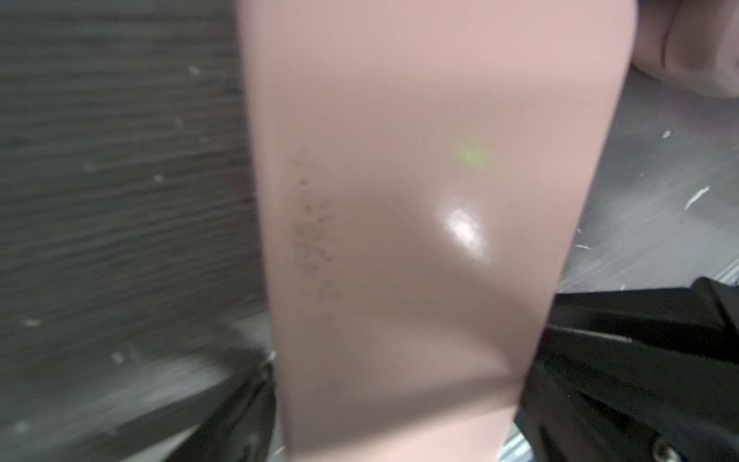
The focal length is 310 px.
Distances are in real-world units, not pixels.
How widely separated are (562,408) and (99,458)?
11.6 centimetres

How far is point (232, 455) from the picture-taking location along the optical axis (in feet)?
0.277

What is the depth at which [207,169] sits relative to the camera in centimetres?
6.7

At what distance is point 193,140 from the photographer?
0.064 meters

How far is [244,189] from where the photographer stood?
0.072m

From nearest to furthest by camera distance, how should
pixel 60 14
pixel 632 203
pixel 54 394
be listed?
pixel 60 14 < pixel 54 394 < pixel 632 203

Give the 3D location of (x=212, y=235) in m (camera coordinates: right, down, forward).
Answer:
(-0.035, 0.001, 0.074)

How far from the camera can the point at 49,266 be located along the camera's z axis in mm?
64

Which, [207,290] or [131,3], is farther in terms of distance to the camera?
[207,290]

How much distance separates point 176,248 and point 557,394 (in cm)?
9.9

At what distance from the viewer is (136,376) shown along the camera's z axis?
0.081 m

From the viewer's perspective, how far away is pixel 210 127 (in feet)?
0.210

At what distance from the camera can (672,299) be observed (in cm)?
9.1

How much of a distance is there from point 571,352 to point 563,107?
6.5cm

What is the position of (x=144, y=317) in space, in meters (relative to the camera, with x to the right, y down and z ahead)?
(-0.050, 0.018, 0.076)

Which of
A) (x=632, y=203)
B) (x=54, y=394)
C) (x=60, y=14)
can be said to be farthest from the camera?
(x=632, y=203)

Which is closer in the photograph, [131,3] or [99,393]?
[131,3]

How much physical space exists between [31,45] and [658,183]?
0.255 metres

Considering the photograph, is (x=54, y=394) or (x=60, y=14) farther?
(x=54, y=394)

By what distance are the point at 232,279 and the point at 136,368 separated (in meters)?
0.028

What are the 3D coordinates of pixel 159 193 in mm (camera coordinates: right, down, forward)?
(-41, -7, 66)

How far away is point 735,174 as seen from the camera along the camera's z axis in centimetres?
23.7

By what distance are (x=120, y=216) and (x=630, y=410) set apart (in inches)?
4.76
